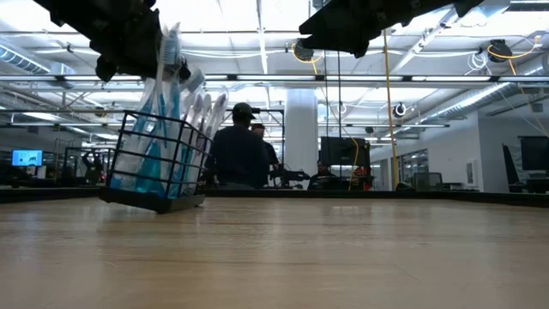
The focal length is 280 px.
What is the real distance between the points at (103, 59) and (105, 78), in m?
0.027
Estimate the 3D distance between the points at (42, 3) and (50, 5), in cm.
1.0
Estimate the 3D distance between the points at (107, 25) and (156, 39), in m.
0.048
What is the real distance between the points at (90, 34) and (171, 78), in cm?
9.3
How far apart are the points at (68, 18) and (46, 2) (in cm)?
2.1
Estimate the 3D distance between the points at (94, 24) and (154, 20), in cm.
5.9
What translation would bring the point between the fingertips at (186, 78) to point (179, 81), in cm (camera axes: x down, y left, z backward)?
0.3, 1.0, -0.3
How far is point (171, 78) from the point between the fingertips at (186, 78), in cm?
1.8
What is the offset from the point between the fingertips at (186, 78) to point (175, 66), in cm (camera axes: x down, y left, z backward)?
-0.8, 0.6, 2.3
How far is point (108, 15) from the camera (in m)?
0.256
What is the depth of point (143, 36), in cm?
31.4
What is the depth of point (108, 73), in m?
0.360
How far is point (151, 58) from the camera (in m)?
0.312
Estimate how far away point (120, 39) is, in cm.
34.1
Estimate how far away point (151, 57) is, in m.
0.312
